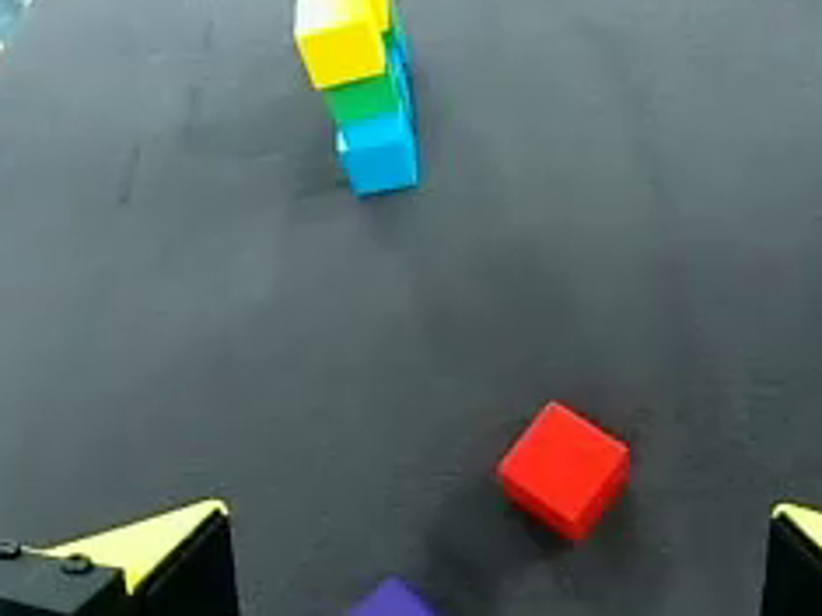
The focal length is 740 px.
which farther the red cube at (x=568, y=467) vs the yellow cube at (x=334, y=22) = yellow cube
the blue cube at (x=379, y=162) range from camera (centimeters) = 32.7
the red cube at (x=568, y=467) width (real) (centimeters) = 3.5
